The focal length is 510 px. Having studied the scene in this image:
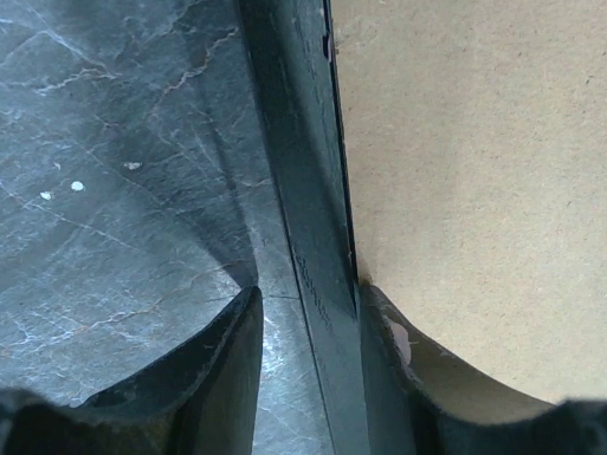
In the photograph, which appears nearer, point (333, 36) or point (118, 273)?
point (333, 36)

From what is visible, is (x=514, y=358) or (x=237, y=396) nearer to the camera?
(x=237, y=396)

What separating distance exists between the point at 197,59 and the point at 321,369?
10.8 centimetres

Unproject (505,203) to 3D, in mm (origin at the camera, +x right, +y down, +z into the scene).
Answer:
(55, -6, 136)

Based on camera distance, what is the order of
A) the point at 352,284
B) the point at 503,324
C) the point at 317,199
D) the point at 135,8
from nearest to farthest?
the point at 135,8 → the point at 317,199 → the point at 352,284 → the point at 503,324

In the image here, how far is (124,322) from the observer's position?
14.9cm

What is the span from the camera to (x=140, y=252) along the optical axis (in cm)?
13.4

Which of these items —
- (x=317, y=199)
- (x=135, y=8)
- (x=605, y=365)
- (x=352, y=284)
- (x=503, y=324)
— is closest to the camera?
(x=135, y=8)

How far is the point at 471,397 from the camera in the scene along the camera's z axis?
7.0 cm

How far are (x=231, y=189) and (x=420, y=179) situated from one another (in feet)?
0.153

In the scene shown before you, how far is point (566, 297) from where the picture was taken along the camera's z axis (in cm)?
17.3

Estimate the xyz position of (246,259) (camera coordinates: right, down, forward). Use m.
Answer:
(-0.016, 0.009, 0.143)

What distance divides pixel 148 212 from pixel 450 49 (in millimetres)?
79

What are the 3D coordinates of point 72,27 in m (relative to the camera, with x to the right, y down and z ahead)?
(-0.043, -0.037, 0.096)

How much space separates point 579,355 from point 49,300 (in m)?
0.194

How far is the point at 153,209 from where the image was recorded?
12.6 centimetres

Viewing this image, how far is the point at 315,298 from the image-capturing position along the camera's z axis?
5.76 inches

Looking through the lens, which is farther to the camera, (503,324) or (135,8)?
(503,324)

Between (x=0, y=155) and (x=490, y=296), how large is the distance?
0.141 metres

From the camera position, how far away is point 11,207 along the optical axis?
0.385 ft

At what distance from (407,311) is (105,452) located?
125 mm

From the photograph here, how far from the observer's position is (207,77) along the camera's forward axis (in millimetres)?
107

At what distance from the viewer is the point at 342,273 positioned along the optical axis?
5.55 inches
